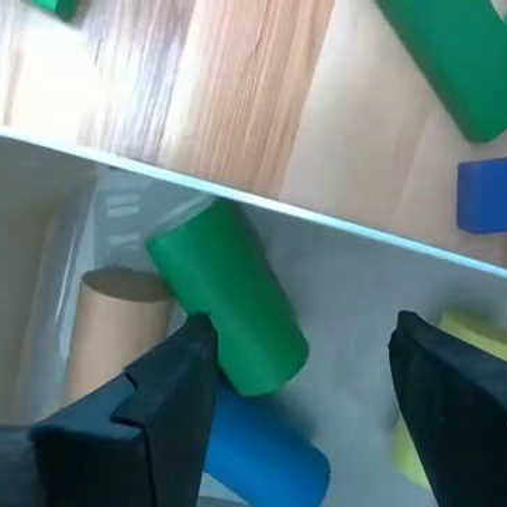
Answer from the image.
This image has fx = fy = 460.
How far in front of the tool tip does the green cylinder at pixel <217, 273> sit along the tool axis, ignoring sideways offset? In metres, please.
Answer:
0.035
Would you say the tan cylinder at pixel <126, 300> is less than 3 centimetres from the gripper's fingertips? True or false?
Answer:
false
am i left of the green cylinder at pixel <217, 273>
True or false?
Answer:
false
